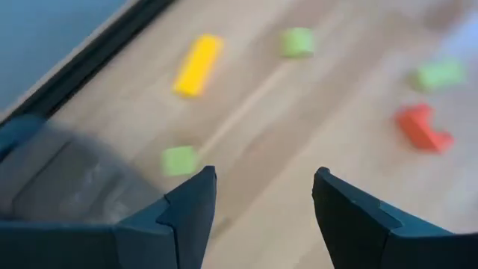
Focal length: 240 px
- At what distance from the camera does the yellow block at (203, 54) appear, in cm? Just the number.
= 28.7
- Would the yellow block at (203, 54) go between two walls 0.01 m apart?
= no
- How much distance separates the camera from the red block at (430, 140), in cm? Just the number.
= 30.6
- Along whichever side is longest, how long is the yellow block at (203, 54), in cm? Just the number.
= 8.0
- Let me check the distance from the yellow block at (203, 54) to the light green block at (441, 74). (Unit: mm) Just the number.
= 336
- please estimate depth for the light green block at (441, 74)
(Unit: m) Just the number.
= 0.343
